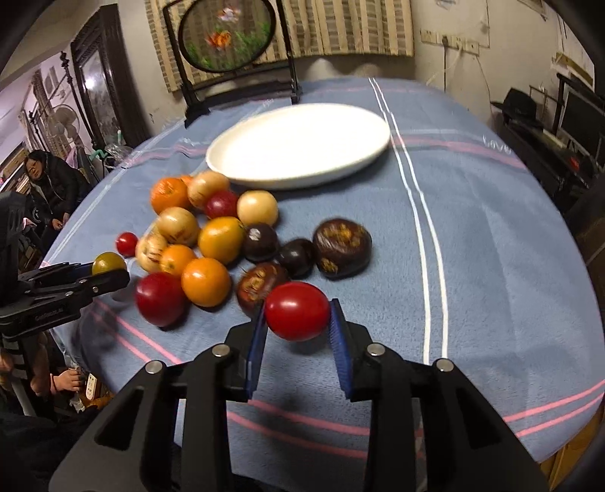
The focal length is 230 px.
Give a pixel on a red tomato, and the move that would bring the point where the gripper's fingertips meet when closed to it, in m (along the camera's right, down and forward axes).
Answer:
[297, 304], offset (-0.002, -0.011, -0.025)

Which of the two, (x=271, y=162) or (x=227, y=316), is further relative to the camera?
(x=271, y=162)

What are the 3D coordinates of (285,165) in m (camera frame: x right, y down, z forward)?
(-0.018, -0.105, 0.284)

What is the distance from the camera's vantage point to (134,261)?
223mm

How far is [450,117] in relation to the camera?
332 millimetres

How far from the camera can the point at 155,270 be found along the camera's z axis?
19.2 centimetres

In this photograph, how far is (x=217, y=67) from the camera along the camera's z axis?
501 millimetres

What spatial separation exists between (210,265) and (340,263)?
0.303 ft

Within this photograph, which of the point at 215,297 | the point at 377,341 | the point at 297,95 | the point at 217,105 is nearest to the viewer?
the point at 377,341

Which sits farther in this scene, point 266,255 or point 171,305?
point 266,255

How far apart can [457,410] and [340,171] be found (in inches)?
8.45

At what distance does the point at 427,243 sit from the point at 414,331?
0.252ft

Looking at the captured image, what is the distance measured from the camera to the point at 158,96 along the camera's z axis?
3.852 ft

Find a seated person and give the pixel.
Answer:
(49, 181)

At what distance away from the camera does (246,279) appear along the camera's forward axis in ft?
0.504

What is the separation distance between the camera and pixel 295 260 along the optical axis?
16.6cm

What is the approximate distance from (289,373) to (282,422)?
0.031m

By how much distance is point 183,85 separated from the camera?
52.6cm

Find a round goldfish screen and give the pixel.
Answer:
[226, 34]

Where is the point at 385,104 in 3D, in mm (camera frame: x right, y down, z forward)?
(181, -302, 399)
